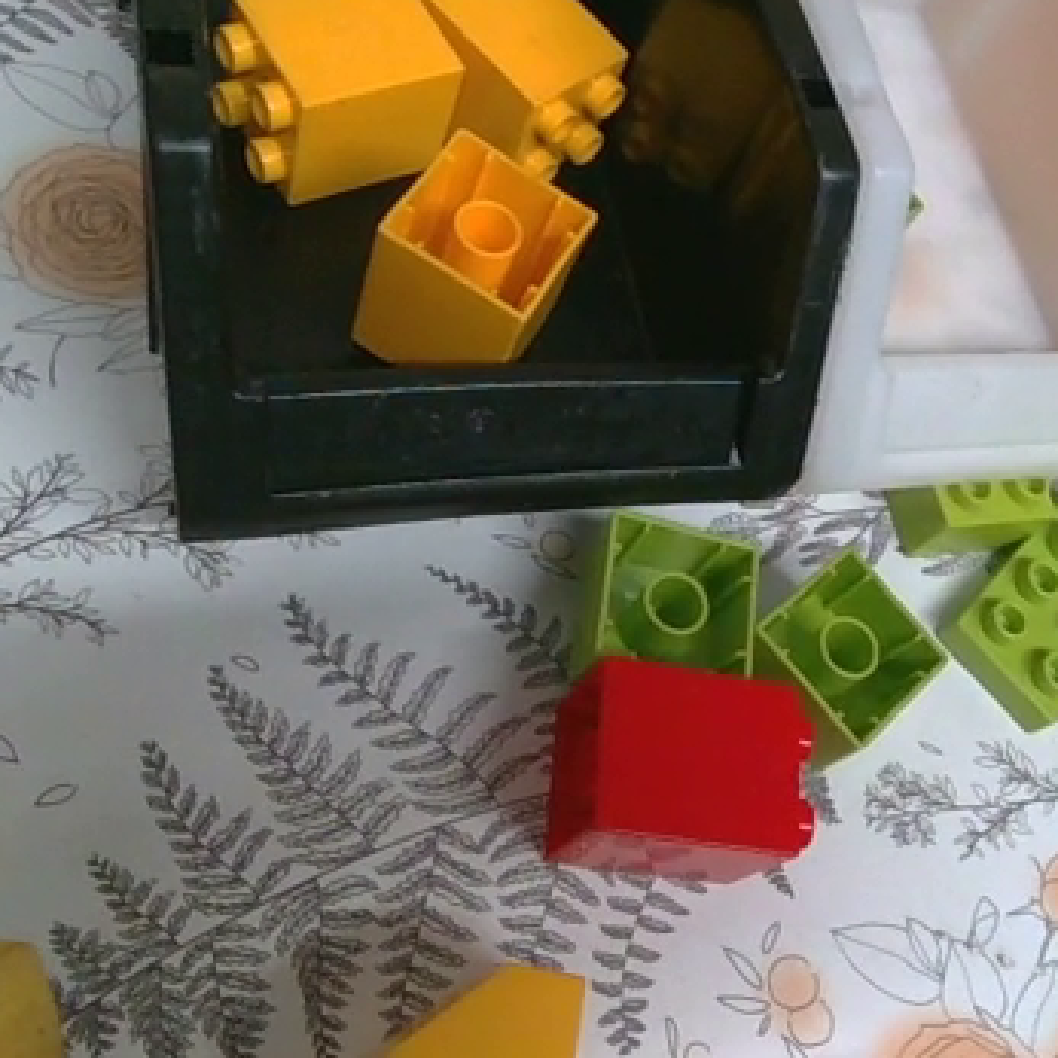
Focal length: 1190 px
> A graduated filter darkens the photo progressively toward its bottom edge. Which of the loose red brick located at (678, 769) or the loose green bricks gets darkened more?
The loose red brick.
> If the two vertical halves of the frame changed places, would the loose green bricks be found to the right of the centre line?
No.
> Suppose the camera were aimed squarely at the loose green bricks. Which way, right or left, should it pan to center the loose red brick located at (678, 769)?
Left.
